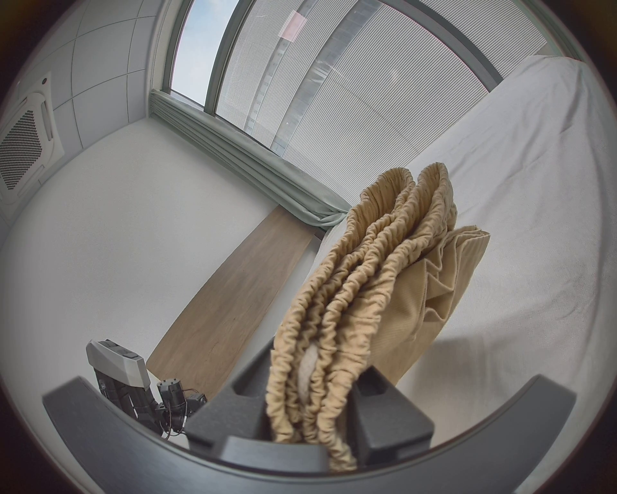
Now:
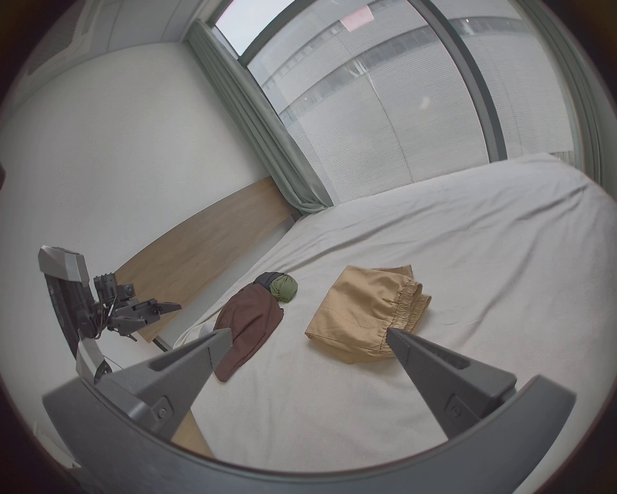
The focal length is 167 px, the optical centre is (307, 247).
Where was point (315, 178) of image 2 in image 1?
[324, 188]
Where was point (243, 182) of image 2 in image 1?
[255, 221]
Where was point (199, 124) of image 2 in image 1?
[193, 183]
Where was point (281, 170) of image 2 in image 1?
[287, 195]
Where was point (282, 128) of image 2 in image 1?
[272, 154]
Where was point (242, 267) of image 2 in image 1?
[281, 307]
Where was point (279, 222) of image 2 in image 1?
[304, 247]
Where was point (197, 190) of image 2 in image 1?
[212, 245]
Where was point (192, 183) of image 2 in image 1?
[206, 240]
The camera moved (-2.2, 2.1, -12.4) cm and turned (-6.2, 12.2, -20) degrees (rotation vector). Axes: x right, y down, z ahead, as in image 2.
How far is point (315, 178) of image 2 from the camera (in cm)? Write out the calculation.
Same point in image 1: (324, 188)
Lens distortion: small
Corrected for the turn = (324, 188) rotated by (6.2, -12.2, 20) degrees = (312, 172)
Shift in y = 172 - 178 = -6 px, too small to triangulate
Estimated depth ~ 131.1 cm
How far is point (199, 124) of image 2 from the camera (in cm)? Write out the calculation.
Same point in image 1: (193, 183)
Lens distortion: too large to triangulate
Estimated depth ~ 98.9 cm
